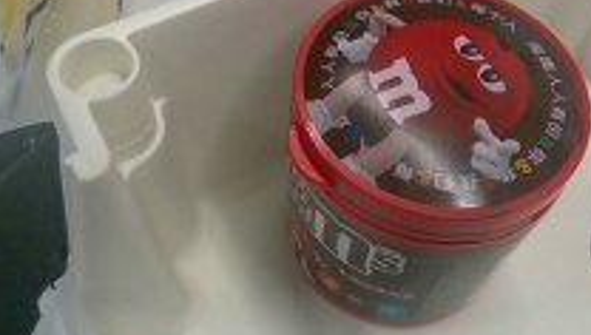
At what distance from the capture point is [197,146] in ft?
0.571

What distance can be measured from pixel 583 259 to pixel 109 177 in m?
0.150

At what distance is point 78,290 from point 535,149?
10.6cm

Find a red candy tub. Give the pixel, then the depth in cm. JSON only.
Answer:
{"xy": [430, 151], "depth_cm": 12.4}

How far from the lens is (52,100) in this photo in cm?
12.4

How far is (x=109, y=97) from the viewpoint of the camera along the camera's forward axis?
124 mm

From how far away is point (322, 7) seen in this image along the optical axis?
0.517 ft

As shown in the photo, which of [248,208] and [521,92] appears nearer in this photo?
[521,92]

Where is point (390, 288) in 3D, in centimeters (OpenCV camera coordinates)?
(2.3, 2.9, 15.4)

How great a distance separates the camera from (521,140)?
0.413 ft

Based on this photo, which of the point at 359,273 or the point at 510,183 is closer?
the point at 510,183

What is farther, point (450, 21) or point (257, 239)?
point (257, 239)

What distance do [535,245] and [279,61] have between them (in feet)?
0.329

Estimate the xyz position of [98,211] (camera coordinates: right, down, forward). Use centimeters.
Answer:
(-3.9, 0.9, 12.2)

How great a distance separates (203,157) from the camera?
0.179m

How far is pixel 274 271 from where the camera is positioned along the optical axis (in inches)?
7.39

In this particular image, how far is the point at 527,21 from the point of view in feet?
0.472

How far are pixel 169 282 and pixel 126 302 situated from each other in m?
0.014
